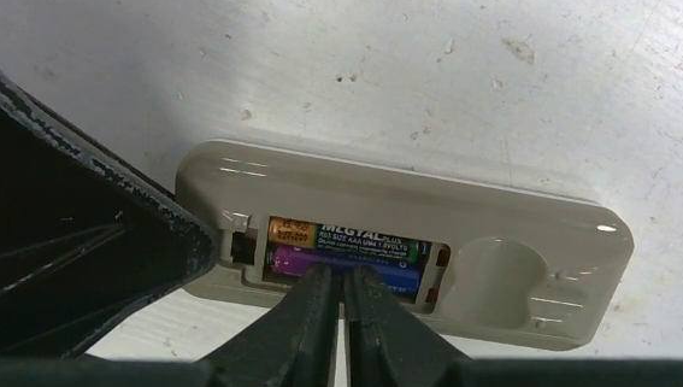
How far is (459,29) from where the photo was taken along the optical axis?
14.2 centimetres

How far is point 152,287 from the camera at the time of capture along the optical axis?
0.125 metres

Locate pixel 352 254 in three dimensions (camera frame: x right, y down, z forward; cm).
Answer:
(0.3, 1.7, 14.7)

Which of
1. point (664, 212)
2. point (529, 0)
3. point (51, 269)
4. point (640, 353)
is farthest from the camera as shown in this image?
point (640, 353)

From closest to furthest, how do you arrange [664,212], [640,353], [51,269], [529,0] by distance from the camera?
[51,269], [529,0], [664,212], [640,353]

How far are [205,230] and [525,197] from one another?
0.290 feet

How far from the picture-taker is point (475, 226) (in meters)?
0.143

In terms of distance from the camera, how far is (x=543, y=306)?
0.151m

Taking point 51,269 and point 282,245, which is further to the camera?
point 282,245

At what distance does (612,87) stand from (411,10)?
6.2 cm

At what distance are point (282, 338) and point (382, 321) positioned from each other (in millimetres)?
19

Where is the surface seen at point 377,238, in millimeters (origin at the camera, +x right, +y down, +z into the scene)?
(10, 12, 145)

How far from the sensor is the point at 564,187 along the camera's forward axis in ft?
0.524

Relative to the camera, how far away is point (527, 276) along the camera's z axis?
148 mm

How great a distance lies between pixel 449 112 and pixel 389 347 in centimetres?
8.7

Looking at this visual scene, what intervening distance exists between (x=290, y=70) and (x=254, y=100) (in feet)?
0.045

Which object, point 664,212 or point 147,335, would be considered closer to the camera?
point 664,212

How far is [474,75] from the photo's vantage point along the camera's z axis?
0.147 metres

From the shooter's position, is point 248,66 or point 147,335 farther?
point 147,335

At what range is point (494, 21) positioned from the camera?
142 millimetres

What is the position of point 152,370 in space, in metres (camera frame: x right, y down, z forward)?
(-0.012, 0.011, 0.033)

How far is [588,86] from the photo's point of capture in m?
0.148

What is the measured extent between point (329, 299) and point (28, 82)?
0.108 meters
